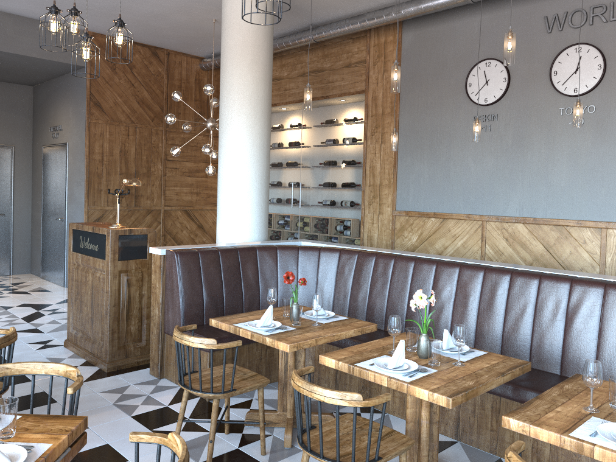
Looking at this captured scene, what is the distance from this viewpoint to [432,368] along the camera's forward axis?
2909mm

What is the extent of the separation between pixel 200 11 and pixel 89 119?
2.59 meters

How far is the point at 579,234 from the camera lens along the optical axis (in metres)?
5.72

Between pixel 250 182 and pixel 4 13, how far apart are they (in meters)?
4.62

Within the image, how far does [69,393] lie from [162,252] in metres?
2.39

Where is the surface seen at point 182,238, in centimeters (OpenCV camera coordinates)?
(-224, 13, 962)

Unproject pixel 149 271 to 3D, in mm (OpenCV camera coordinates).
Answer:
(-1520, 384, 5190)

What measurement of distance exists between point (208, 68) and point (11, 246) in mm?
4895

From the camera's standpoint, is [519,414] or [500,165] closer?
[519,414]

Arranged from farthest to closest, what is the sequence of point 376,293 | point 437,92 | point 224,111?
point 437,92, point 224,111, point 376,293

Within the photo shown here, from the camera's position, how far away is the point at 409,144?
7239mm

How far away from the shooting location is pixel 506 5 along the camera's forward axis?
621cm

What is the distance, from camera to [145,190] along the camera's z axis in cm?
905

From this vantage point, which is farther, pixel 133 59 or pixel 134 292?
pixel 133 59

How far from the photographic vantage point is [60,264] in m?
9.07

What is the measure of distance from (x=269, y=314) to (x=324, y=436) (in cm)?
113

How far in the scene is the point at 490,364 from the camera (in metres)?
3.01

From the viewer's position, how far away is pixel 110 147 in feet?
28.2

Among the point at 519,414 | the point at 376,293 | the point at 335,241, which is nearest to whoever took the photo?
the point at 519,414

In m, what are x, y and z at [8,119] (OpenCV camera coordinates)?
(-5.47, -2.04, 9.78)

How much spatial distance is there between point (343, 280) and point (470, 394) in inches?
102

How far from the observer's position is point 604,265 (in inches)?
218

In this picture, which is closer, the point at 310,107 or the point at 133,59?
the point at 310,107
